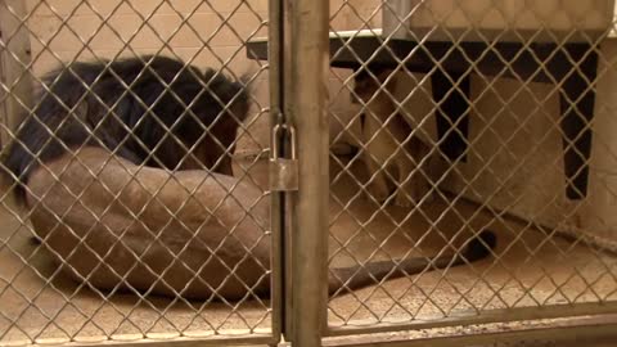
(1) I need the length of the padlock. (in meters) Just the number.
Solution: 0.1
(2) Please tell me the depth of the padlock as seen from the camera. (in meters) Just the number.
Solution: 1.4
